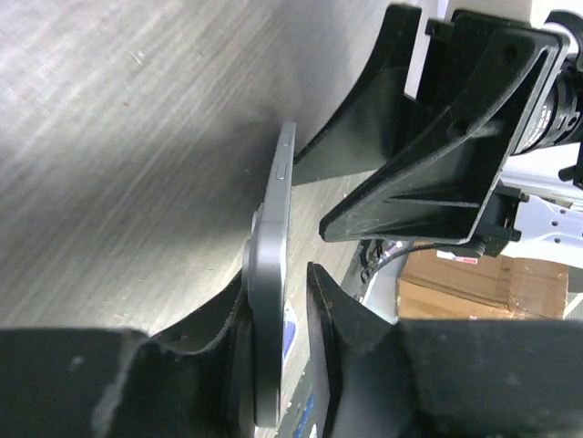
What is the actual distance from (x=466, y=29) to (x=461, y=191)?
0.080m

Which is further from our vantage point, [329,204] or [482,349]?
[329,204]

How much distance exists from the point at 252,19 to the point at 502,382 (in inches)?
7.03

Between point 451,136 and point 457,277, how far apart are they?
22.54 inches

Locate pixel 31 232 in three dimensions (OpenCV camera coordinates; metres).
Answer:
(-0.077, 0.003, 0.104)

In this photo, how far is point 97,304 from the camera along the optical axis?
5.12 inches

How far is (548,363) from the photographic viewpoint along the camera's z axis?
0.032 meters

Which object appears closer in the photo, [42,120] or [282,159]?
[42,120]

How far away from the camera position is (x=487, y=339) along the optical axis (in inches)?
1.33

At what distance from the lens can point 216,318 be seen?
83 mm

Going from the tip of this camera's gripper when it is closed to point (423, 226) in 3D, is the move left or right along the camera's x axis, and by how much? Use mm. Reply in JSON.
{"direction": "right", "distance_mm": 75}

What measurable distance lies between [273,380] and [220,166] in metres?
0.105

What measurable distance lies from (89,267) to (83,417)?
0.109 metres

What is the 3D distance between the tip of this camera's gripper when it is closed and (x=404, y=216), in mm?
76

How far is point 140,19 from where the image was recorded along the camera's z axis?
118 millimetres

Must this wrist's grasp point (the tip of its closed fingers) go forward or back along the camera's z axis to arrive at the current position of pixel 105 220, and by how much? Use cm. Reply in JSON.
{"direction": "back", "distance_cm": 2.5}

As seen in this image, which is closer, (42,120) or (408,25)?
(42,120)

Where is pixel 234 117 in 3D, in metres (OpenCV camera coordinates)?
(-0.028, -0.050, 0.173)

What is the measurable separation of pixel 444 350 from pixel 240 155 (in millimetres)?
163

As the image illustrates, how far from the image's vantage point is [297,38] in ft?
0.671

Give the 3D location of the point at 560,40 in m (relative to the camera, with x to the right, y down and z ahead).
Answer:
(0.104, -0.070, 0.137)

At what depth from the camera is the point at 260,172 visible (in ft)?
0.668

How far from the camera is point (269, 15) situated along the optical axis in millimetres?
177

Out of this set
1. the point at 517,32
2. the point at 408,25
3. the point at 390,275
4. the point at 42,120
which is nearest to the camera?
the point at 42,120

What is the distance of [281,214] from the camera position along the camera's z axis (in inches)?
4.09

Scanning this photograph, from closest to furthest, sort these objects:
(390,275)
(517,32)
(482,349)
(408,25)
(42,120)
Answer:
1. (482,349)
2. (42,120)
3. (517,32)
4. (408,25)
5. (390,275)

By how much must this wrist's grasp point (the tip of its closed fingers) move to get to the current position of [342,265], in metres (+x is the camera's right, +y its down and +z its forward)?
(0.056, 0.028, 0.231)
